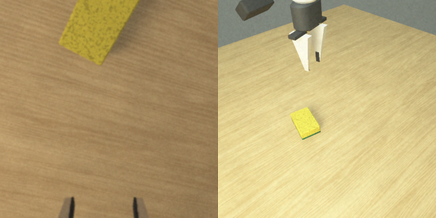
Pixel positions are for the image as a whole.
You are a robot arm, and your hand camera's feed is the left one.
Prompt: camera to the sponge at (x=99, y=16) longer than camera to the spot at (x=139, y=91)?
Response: no

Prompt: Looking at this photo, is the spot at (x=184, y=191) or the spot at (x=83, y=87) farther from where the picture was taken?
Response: spot at (x=184, y=191)

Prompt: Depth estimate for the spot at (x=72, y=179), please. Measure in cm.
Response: 43.5

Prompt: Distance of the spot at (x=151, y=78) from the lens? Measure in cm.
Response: 32.6

